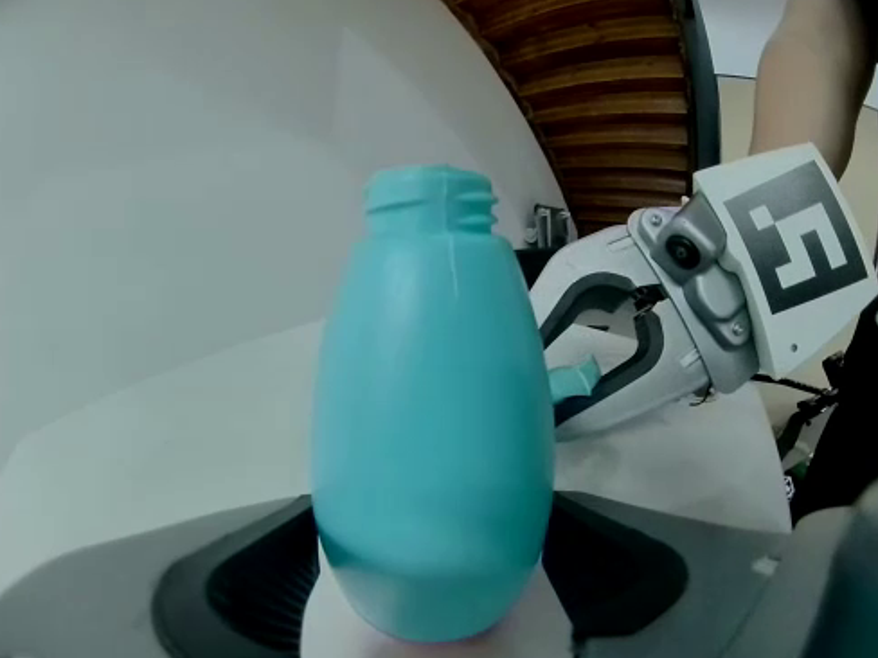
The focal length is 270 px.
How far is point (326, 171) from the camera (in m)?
0.93
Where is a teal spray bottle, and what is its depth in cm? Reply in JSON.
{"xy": [434, 400], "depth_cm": 5.4}
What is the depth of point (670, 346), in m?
0.11
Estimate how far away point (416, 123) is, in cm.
110.5
